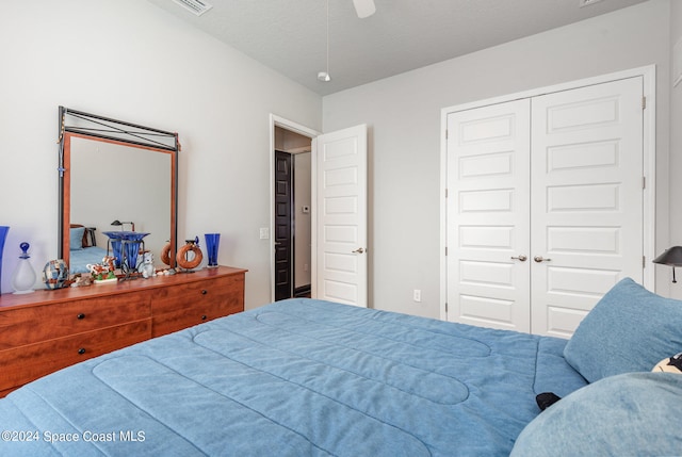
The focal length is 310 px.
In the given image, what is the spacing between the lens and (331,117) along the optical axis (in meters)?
4.07

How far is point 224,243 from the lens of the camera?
2.95 meters

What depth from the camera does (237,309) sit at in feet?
8.52

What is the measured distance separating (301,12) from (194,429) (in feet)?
9.18

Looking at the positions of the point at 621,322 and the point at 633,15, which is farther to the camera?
the point at 633,15

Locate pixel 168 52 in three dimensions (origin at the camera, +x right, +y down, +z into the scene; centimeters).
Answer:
(-140, -143, 251)

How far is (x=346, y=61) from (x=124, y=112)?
2115 millimetres

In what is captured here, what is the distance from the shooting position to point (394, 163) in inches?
141

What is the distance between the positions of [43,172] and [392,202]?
2.98 m

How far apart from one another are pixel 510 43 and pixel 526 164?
1174mm

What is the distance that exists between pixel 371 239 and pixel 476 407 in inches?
115

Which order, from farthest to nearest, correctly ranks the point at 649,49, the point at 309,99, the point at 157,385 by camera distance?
the point at 309,99 > the point at 649,49 > the point at 157,385

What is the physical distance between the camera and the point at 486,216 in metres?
3.01

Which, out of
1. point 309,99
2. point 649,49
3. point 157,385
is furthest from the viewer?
point 309,99

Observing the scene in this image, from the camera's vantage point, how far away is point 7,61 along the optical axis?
1.77 metres

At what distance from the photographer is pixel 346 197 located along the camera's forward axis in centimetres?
367

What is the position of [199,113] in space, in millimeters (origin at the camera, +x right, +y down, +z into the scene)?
(-1260, -1027, 2744)

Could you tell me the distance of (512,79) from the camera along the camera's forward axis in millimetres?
2912

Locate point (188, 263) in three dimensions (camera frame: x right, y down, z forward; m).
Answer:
(-1.23, 0.28, 2.48)

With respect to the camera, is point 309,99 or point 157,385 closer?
point 157,385

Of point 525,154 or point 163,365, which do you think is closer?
point 163,365

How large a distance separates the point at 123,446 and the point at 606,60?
3747mm

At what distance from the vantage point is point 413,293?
11.3 ft
